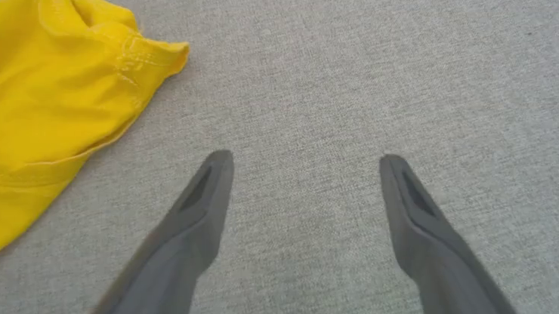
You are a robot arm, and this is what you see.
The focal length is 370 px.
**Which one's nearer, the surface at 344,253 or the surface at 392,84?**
the surface at 344,253

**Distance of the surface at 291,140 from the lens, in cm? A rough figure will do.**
17 cm

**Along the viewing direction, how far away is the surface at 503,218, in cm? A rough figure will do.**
14 cm

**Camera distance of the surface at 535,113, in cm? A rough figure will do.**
16 cm

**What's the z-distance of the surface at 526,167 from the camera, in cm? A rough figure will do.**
15 cm

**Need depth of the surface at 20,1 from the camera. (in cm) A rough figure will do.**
18 cm

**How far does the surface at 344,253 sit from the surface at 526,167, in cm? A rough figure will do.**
8 cm

